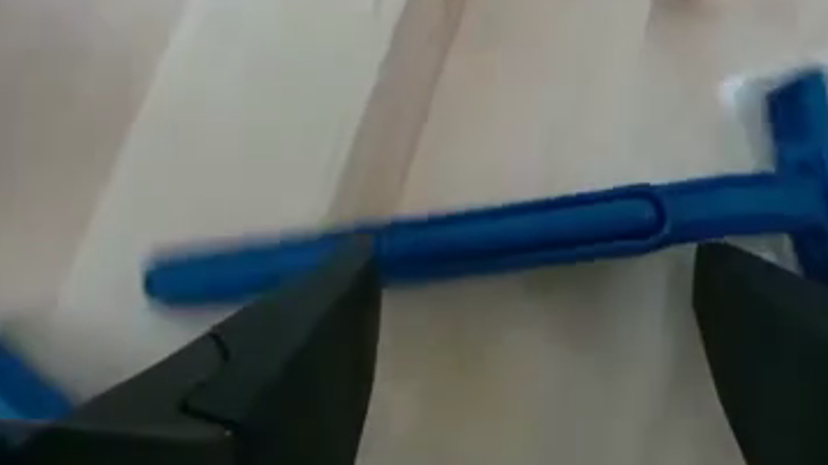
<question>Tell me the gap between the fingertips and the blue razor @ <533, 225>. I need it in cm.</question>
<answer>0.7</answer>
